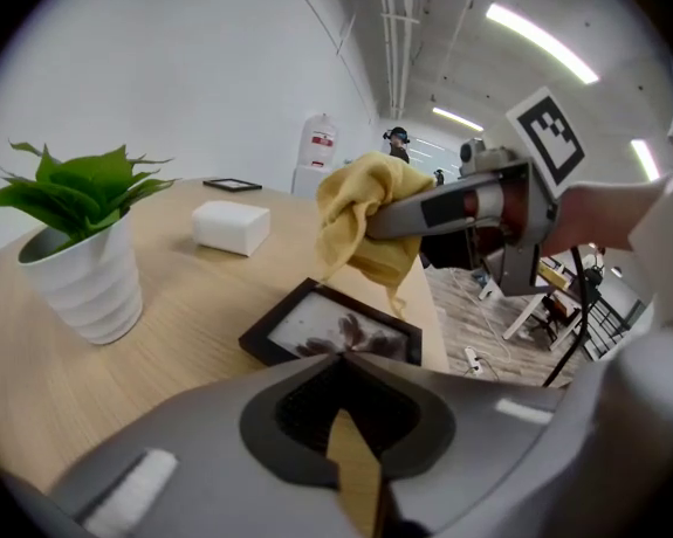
1. What depth does the camera see the spot at pixel [412, 135] at, in m?
4.076 m.
2. What depth does the camera see the cloth at [359, 220] at, in m?
0.114 m.
3. What depth does the camera see the spot at pixel [414, 352] at, in m?
0.165 m.
4. What depth does the camera see the spot at pixel [309, 322] at, in m?
0.168 m.
5. What depth does the camera see the spot at pixel [246, 149] at, in m?
0.916 m.
6. What depth does the camera see the spot at pixel [241, 350] at, in m?
0.132 m.
7. please estimate depth for the spot at pixel [457, 211]
Answer in m.
0.104 m.
8. The spot at pixel [338, 223] is how far from the camera, in m?
0.123 m.
